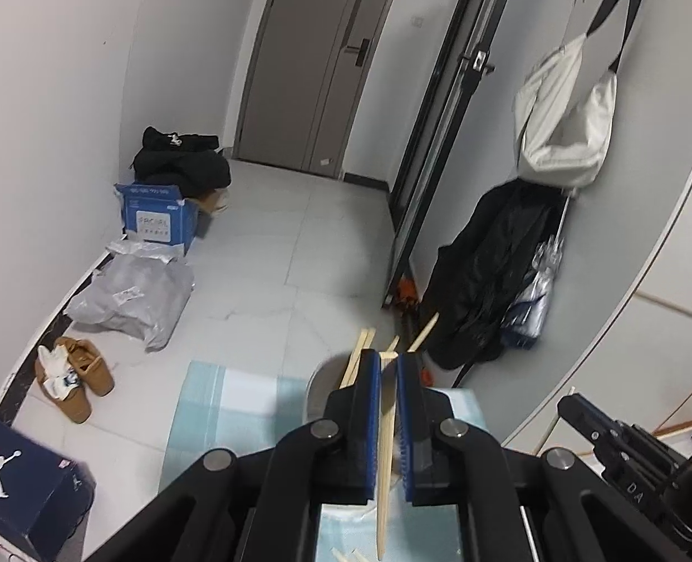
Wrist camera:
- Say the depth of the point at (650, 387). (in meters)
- roughly 0.49 m
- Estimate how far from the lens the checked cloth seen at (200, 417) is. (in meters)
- roughly 0.39 m
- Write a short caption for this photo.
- A black robot gripper holds a wooden stick over a cloth-covered table, with a tiled room and a door beyond.
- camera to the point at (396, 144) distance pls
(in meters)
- roughly 2.41 m
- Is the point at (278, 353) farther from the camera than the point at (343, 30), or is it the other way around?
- the point at (343, 30)
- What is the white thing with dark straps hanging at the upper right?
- It is a bag.
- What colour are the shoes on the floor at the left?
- Tan brown
